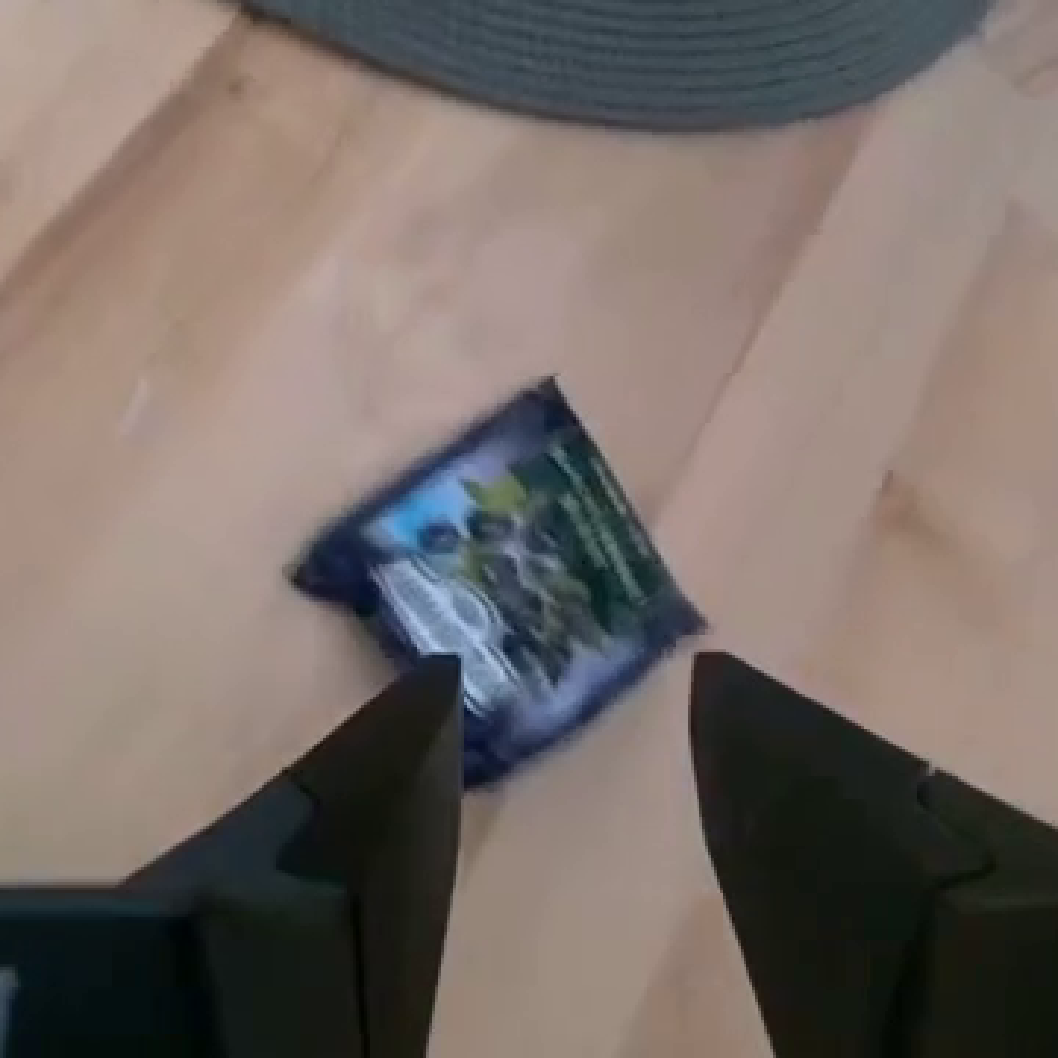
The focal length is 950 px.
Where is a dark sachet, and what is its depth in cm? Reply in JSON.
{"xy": [492, 562], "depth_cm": 18.8}
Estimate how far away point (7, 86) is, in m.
0.191
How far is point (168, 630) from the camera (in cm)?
17.9
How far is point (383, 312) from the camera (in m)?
0.205
